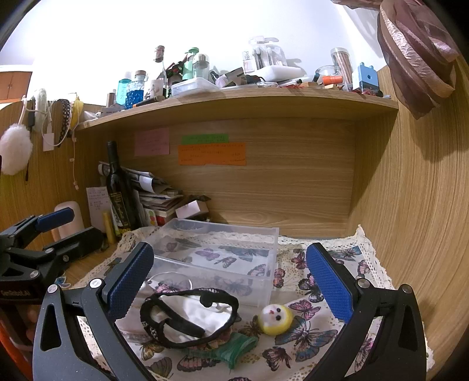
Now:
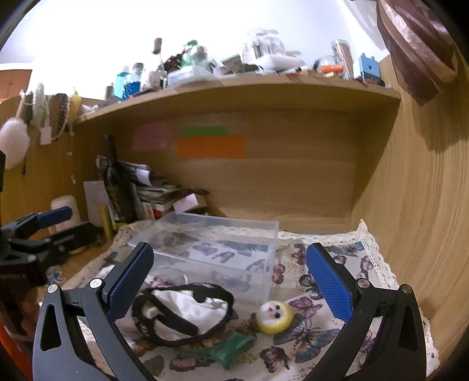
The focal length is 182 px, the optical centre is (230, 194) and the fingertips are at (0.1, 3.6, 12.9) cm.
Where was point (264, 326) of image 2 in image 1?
[266, 328]
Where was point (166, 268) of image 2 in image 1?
[170, 274]
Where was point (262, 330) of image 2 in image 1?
[264, 331]
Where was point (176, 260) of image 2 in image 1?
[180, 265]
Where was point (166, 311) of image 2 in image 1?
[173, 315]
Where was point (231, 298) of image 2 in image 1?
[236, 302]
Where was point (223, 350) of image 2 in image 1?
[228, 351]
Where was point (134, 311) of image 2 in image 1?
[143, 315]
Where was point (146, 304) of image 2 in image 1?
[154, 309]
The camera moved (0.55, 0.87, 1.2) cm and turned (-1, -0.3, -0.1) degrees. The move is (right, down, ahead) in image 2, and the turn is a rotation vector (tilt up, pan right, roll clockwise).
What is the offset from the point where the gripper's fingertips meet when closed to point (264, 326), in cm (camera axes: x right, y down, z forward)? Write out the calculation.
Match in image 1: (266, 328)
Lens distortion: too large to triangulate
Depth by eye: about 17.4 cm
Right of the camera: about 4.2 cm
Down from the camera: about 15.9 cm
From the fingertips = (right, down, depth) - fingertips = (4.2, 15.9, 17.4) - (0.1, 3.6, 12.9) = (4.1, 12.3, 4.5) cm
If I closed now, would that point be between the fingertips? no
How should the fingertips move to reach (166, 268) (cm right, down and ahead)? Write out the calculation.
Match in image 1: (170, 274)
Lens distortion: too large to triangulate
Depth by eye: about 26.7 cm
Right of the camera: about -10.5 cm
Down from the camera: about 12.1 cm
From the fingertips = (right, down, depth) - fingertips = (-10.5, 12.1, 26.7) - (0.1, 3.6, 12.9) = (-10.6, 8.5, 13.8) cm
If I closed now, would that point be between the fingertips? no
